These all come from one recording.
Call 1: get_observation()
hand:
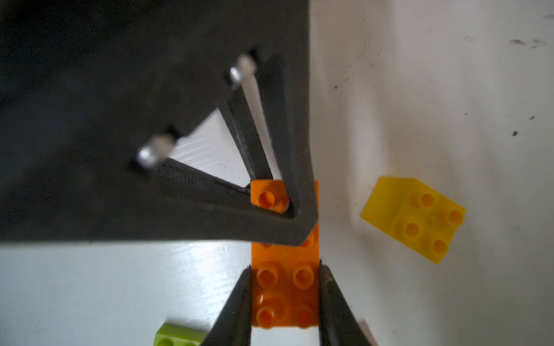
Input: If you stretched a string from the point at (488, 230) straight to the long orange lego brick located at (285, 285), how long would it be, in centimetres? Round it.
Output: Looks like 17cm.
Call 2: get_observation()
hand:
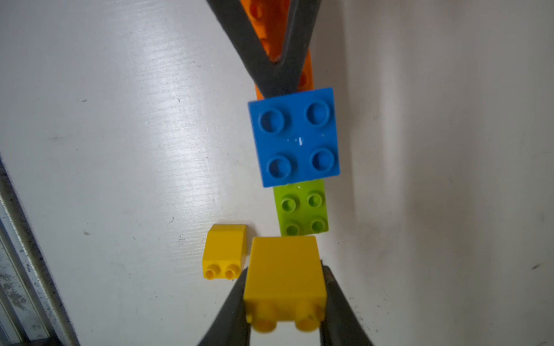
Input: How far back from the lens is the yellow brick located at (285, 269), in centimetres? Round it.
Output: About 8cm.
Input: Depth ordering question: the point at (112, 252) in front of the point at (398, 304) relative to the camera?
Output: Yep
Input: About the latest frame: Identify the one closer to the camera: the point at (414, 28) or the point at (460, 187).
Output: Pretty sure it's the point at (414, 28).
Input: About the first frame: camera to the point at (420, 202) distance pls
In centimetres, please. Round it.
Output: About 10cm.
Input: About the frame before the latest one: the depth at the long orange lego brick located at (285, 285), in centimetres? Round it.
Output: Roughly 9cm.
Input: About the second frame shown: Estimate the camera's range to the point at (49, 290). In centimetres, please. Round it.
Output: I'd say 19cm.
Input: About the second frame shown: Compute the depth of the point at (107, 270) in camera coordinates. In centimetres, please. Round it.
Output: I'd say 19cm.
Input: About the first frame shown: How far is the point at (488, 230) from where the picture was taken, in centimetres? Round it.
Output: It's about 15cm away.
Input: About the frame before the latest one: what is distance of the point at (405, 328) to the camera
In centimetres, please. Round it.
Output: The point at (405, 328) sits about 15cm away.
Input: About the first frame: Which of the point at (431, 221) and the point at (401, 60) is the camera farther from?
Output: the point at (401, 60)
